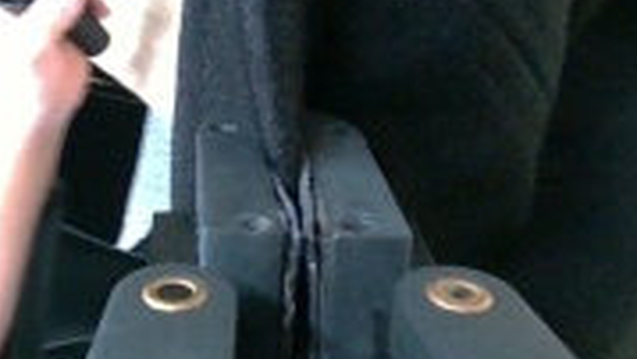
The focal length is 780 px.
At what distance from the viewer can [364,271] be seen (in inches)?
3.29

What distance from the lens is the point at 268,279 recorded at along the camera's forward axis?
0.279 feet

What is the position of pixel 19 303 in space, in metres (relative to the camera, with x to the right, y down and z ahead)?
(-0.238, 0.100, 0.597)

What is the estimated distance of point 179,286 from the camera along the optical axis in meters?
0.075

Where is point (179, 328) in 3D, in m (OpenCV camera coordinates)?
(-0.012, 0.013, 0.068)

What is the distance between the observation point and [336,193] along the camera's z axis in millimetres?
90

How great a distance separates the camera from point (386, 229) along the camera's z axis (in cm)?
8.4

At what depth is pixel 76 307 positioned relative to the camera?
685 mm

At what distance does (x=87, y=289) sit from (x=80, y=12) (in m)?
0.328

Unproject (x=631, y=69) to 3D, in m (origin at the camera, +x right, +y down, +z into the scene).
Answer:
(0.090, -0.033, 0.238)

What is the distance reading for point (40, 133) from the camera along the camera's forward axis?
1.672 feet

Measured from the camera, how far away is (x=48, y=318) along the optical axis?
648mm

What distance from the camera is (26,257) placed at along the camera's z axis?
55.5 centimetres
